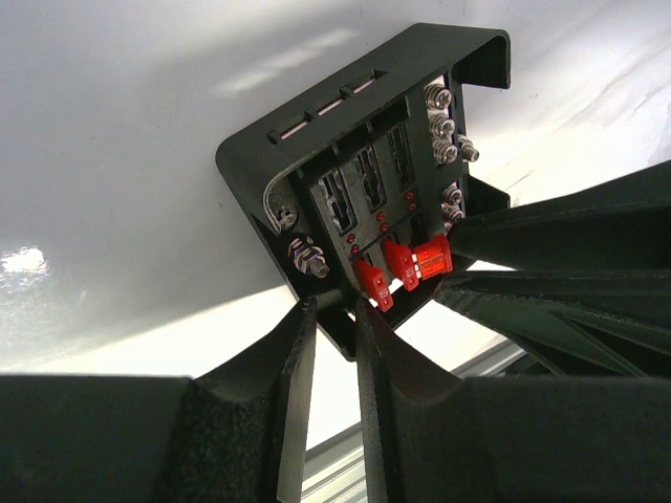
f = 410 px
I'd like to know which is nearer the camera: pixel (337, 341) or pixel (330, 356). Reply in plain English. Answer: Closer: pixel (337, 341)
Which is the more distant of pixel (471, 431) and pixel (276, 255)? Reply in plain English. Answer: Pixel (276, 255) is the farther one.
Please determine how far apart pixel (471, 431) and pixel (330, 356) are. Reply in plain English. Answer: My estimate is 17.6 cm.
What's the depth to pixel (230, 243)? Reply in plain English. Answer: About 14.0 cm from the camera.
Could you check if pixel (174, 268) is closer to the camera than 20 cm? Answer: Yes
